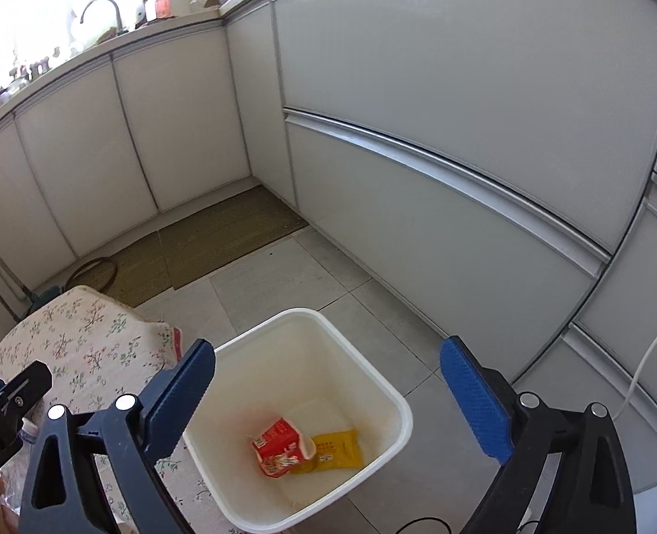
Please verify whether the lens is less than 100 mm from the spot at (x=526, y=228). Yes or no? No.
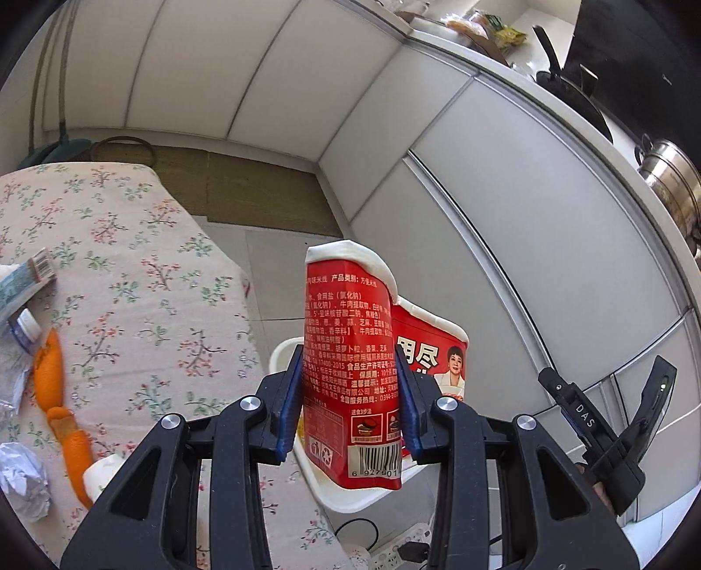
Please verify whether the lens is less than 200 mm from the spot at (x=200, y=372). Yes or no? No.
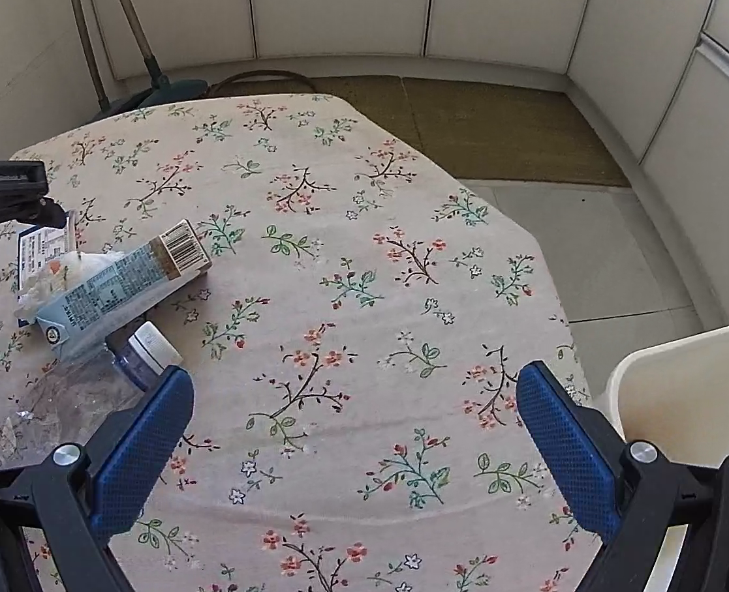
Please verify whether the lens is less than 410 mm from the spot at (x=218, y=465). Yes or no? Yes.
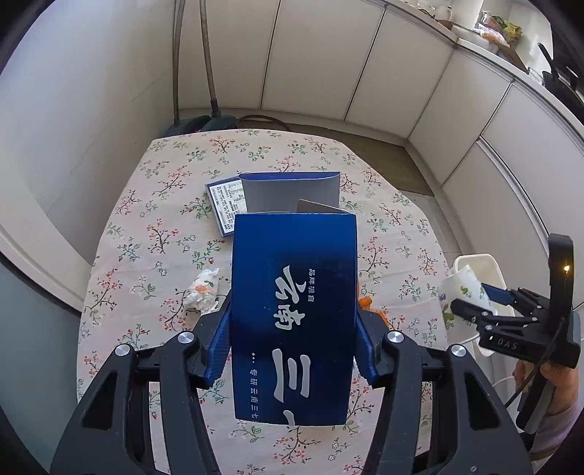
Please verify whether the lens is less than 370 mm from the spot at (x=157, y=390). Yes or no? Yes.
